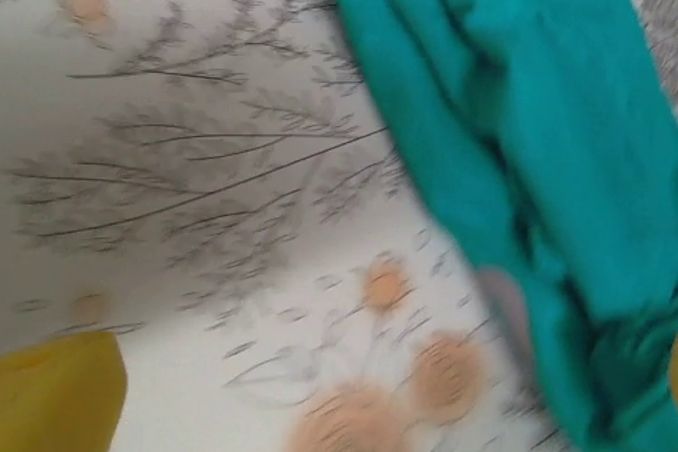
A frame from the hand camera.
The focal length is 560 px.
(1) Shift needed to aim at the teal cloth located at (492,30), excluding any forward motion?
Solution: right 39 millimeters and up 20 millimeters
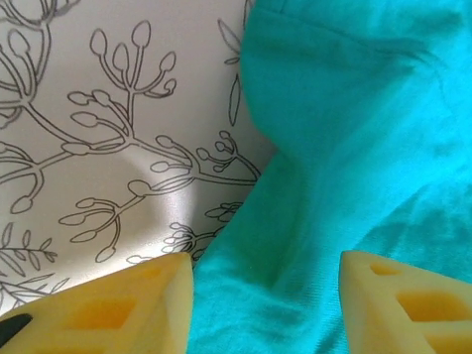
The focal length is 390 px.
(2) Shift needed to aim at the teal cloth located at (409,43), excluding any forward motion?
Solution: right 41 millimeters and up 45 millimeters
